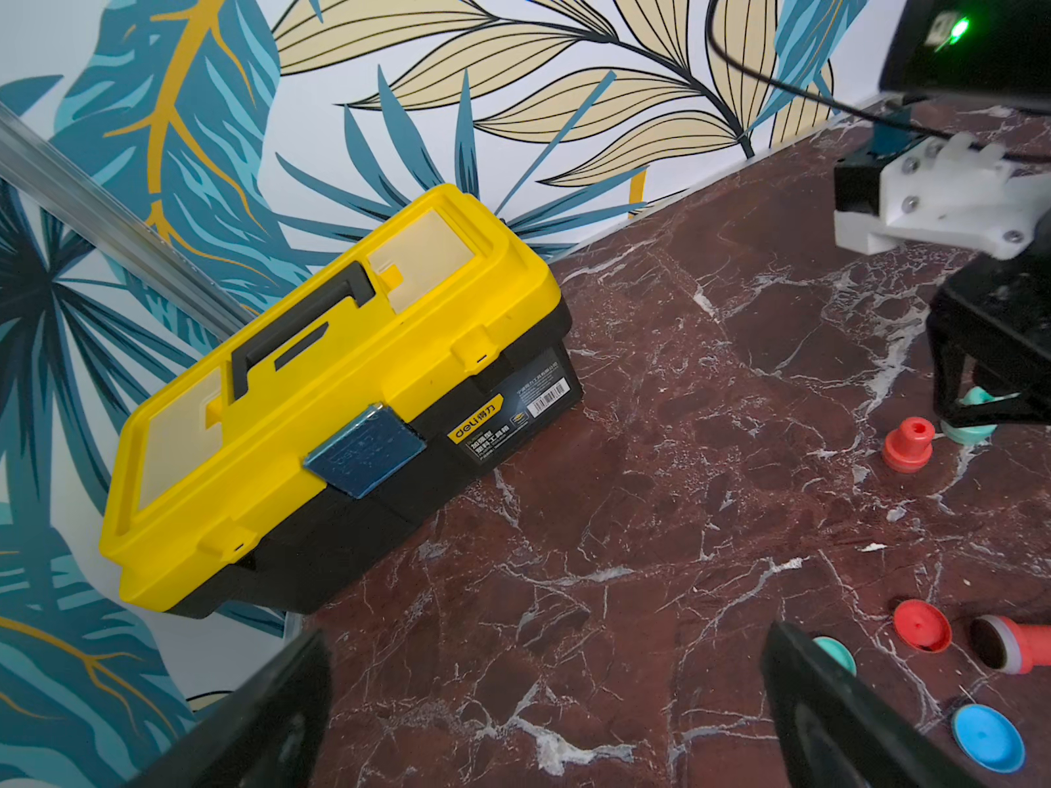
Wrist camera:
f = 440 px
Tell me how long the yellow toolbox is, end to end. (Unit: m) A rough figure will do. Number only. 0.35
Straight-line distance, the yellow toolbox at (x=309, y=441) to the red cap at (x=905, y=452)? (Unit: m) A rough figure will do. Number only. 0.40
